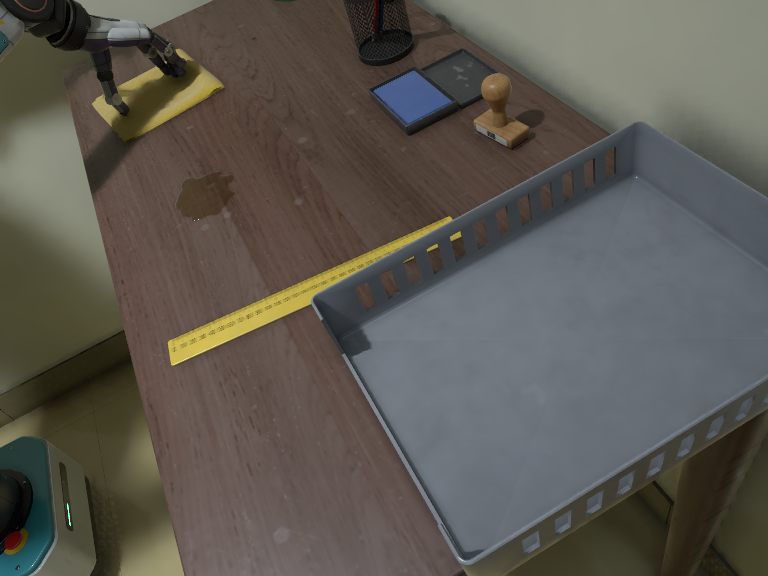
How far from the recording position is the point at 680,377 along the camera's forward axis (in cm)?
47.5

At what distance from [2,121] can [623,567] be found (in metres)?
1.403

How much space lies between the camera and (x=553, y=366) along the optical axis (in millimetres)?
507

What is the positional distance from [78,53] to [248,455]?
1.001 metres

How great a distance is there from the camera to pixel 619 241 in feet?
1.878

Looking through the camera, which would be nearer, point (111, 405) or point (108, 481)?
point (108, 481)

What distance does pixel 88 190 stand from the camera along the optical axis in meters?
1.367

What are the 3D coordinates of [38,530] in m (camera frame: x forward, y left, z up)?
(1.164, 0.636, -0.447)

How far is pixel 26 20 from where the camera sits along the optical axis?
74.8 centimetres

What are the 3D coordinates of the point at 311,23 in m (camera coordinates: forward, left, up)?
(1.013, 0.116, 0.424)

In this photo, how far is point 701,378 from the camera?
18.53 inches

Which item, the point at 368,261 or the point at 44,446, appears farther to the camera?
the point at 44,446

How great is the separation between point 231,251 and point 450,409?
32.6 cm

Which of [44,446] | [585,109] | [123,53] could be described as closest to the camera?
[585,109]

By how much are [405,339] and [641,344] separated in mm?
194

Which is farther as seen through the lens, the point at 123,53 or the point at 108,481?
the point at 108,481

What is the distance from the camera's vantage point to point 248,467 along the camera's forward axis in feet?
1.702

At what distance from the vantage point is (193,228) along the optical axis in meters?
0.742

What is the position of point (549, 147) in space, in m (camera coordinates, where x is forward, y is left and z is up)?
(0.684, -0.179, 0.152)

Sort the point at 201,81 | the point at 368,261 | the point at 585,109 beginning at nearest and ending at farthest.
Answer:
the point at 368,261
the point at 585,109
the point at 201,81

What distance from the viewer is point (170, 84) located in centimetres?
98.5

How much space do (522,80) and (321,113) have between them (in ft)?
0.856

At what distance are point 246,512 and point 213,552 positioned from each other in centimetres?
3.6
